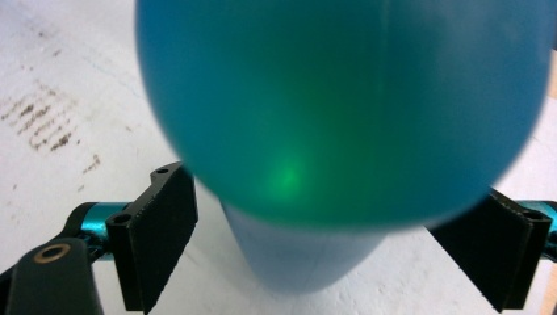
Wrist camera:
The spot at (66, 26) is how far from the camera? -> 10 inches
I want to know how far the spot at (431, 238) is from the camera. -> 7 inches
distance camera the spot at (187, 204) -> 4 inches
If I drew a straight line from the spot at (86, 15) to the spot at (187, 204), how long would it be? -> 11 inches
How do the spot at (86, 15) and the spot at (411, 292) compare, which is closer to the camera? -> the spot at (411, 292)
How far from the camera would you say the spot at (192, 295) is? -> 6 inches
